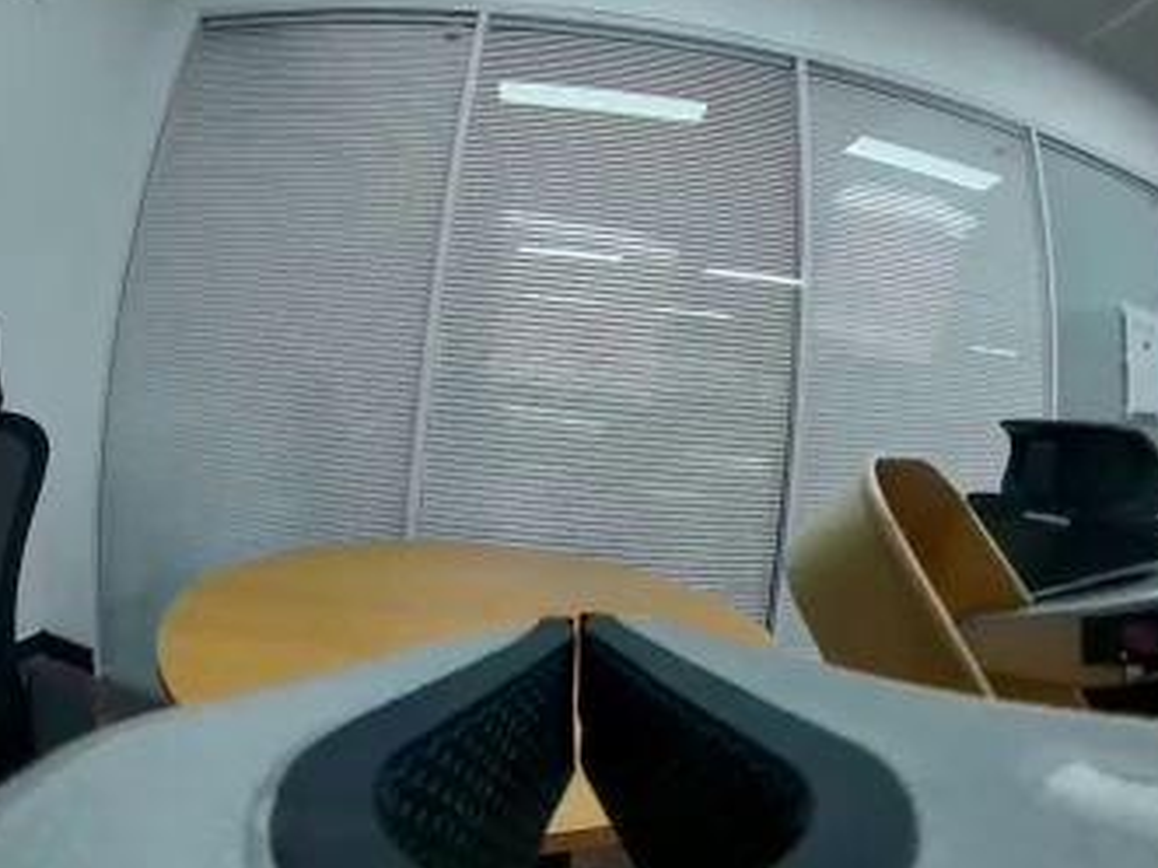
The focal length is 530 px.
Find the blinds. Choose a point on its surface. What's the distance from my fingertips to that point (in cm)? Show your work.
Where the fingertips would meet: pixel (629, 604), depth ≈ 11.0 cm
Blinds: pixel (599, 348), depth ≈ 152.1 cm
Forward = object depth - fingertip depth = 152.1 - 11.0 = 141.1 cm
Right of the fingertips ≈ 1.1 cm
Down from the fingertips ≈ -9.4 cm
Straight-line distance = √(forward² + right² + down²) = √(141.1² + 1.1² + (-9.4)²) = 141.4 cm
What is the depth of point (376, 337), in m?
1.468
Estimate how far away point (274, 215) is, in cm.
147.4
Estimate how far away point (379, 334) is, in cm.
146.9
